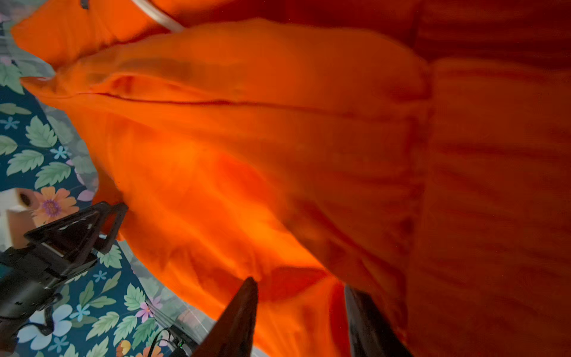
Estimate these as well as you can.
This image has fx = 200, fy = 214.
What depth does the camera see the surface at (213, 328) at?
6.4 cm.
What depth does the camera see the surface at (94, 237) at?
28.0 cm.
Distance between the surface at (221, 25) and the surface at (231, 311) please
10.9 cm.
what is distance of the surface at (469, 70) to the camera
5.7 cm.
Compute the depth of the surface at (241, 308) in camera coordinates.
7.5 cm.
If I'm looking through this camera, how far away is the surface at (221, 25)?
8.7 cm.
